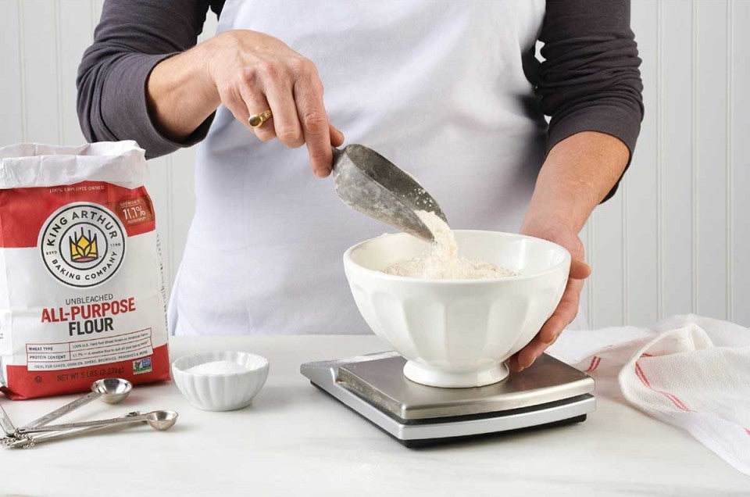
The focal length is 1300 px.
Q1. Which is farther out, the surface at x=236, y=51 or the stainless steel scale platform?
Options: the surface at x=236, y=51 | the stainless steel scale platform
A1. the surface at x=236, y=51

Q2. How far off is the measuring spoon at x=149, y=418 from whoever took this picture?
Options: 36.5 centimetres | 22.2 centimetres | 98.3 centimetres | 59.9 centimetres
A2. 98.3 centimetres

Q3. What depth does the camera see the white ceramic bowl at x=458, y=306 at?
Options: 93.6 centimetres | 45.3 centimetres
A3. 93.6 centimetres

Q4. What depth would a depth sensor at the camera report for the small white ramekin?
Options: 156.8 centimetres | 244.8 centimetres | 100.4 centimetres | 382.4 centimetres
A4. 100.4 centimetres

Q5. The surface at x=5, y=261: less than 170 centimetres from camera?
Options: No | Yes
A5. Yes

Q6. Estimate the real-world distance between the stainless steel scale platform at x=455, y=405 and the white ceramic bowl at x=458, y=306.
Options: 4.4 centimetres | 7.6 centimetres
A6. 7.6 centimetres

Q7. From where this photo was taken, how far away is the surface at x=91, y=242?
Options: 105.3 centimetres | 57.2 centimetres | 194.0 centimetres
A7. 105.3 centimetres

